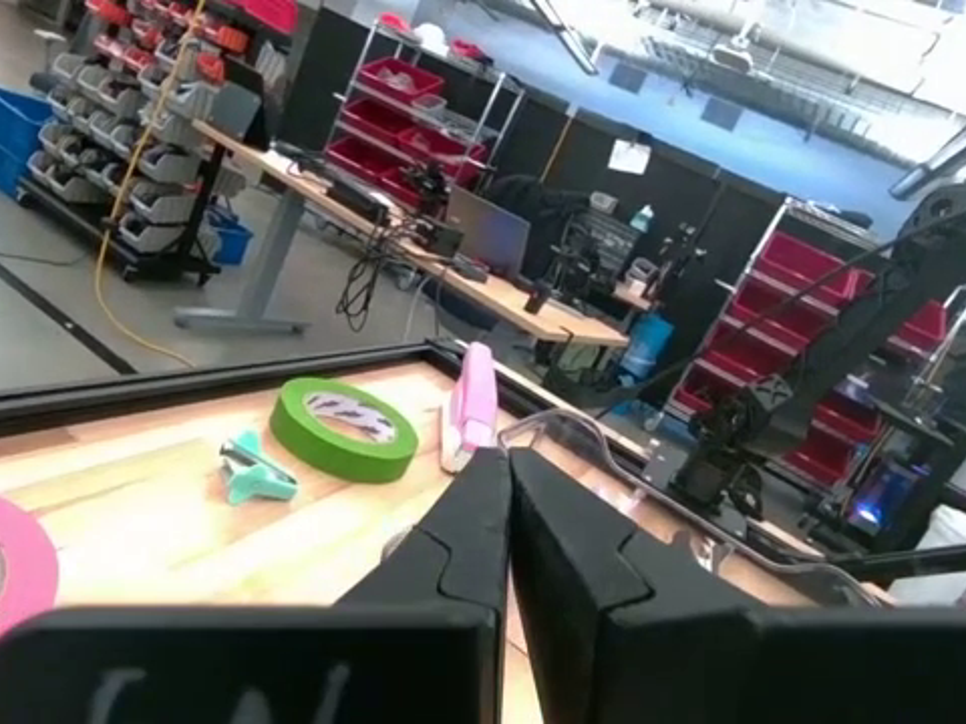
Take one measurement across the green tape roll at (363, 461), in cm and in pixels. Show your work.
Real span: about 11.4 cm
Opposite edges: (276, 406), (414, 457)
Apparent span = sqrt((414 - 276)^2 + (457 - 406)^2) = 147 px
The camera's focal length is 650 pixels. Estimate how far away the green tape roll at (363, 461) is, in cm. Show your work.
Depth = focal length * real span / apparent span = 650 * 11.4 / 147 = 50.4 cm
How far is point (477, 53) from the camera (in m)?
5.147
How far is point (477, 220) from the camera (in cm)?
234.2
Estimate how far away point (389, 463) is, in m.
0.506
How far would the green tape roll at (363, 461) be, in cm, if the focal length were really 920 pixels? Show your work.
Depth = focal length * real span / apparent span = 920 * 11.4 / 147 = 71.3 cm
